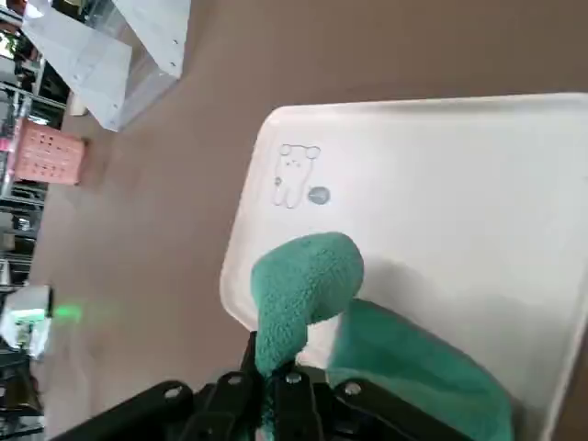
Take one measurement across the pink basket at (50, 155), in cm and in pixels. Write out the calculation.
True size ≈ 16.1 cm
Edges: (45, 181), (54, 129)
Size in the image = √((54 - 45)² + (181 - 129)²) = 53 px
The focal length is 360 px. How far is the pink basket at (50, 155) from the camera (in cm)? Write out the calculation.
Depth = focal length × true size / size in the image = 360 × 16.1 / 53 = 109.4 cm
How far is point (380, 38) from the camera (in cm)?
29.9
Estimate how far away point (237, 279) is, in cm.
38.6
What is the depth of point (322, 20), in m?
0.36
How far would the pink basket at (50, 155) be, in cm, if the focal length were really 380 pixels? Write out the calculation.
Depth = focal length × true size / size in the image = 380 × 16.1 / 53 = 115.4 cm
